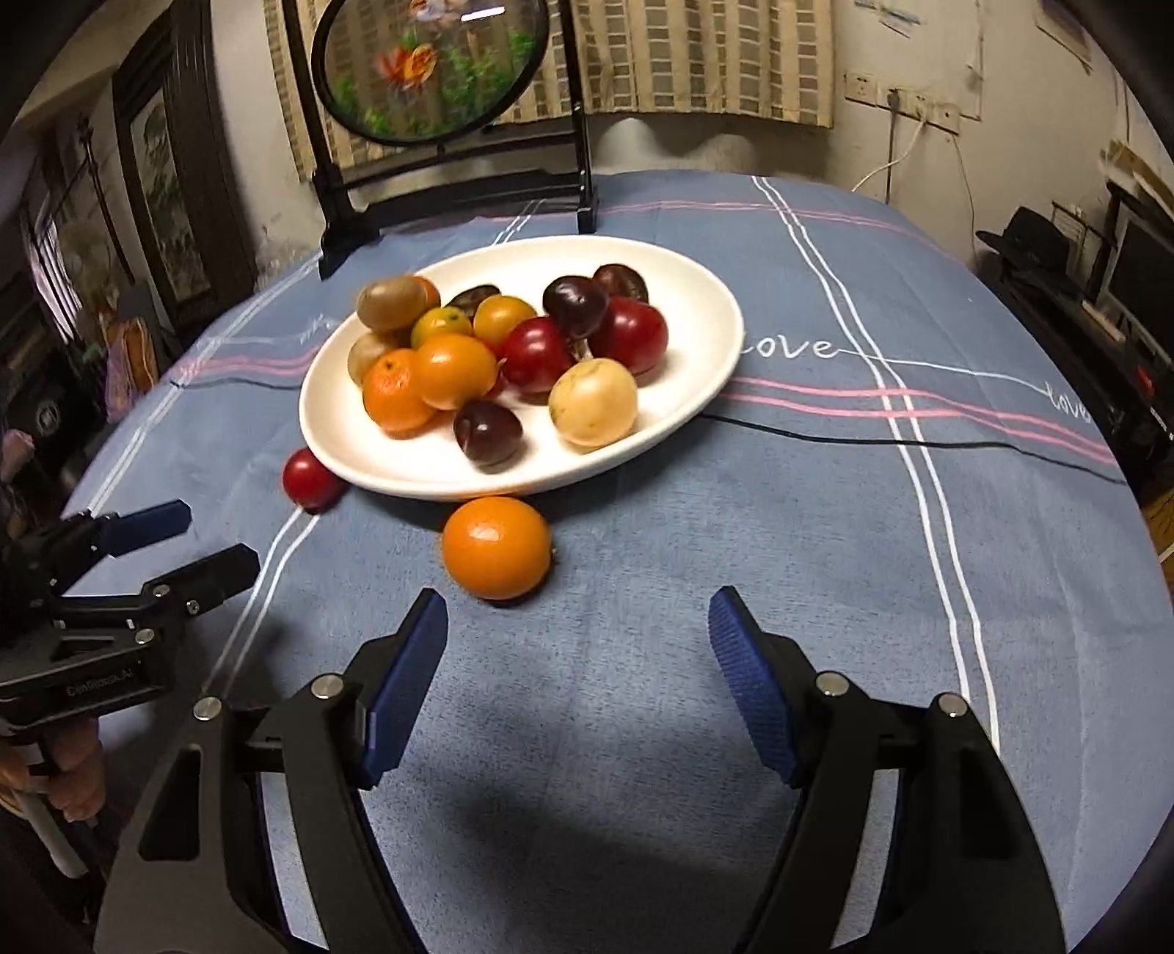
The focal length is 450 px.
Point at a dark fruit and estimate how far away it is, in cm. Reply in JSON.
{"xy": [486, 428], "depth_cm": 18.5}
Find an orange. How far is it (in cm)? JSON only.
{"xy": [393, 402], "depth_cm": 20.7}
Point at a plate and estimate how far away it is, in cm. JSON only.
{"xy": [425, 465], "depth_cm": 20.8}
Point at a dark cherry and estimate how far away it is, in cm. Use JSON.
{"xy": [617, 279], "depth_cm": 24.0}
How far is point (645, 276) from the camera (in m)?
0.28
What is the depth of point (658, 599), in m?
0.15
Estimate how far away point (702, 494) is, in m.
0.18
